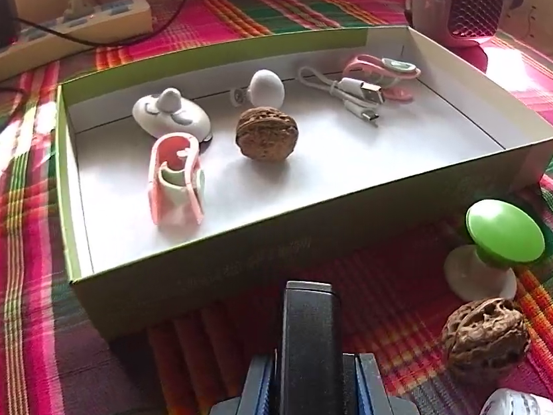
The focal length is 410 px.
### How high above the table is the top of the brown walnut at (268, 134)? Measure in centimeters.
2.7 cm

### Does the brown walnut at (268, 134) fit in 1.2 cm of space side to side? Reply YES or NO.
NO

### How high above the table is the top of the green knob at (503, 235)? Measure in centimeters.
3.1 cm

